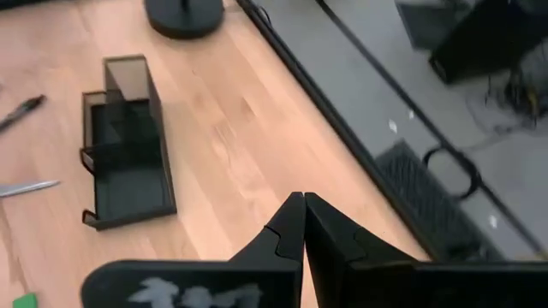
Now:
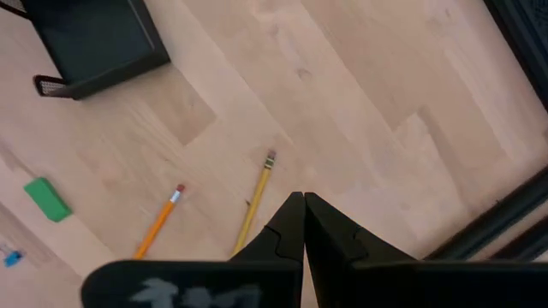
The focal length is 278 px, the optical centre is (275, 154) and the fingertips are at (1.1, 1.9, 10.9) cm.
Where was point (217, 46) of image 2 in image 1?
[211, 209]
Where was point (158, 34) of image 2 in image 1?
[174, 195]
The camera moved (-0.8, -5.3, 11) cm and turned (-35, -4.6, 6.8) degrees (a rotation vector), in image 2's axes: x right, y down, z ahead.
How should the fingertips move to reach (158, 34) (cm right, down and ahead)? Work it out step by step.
Same point in image 1: (174, 195)
Lens distortion: small
With the camera's turn undone = (174, 195) rotated by (35, 4.6, -6.8) degrees = (186, 28)
Parallax in x = 186 − 158 = 28 px
Pixels from centre = 186 − 275 = -89 px
Depth = (focal length × move right − pixels from centre × move ahead) ÷ parallax = (278 × (-0.8) − (-89) × 11) ÷ 28 = (-222.4 − (-979)) ÷ 28 = 756.6 ÷ 28 = 27.0 cm
Right of the camera = (x − centre x) × depth ÷ focal length = (158 − 275) × 27.0 ÷ 278 = -11.4 cm
Down from the camera = (y − centre y) × depth ÷ focal length = (34 − 154) × 27.0 ÷ 278 = -11.7 cm
From the fingertips = (right, down, depth) − fingertips = (-11.4, -11.7, 27.0) − (1.1, 1.9, 10.9) = (-12.5, -13.6, 16.1) cm
Between the fingers? no
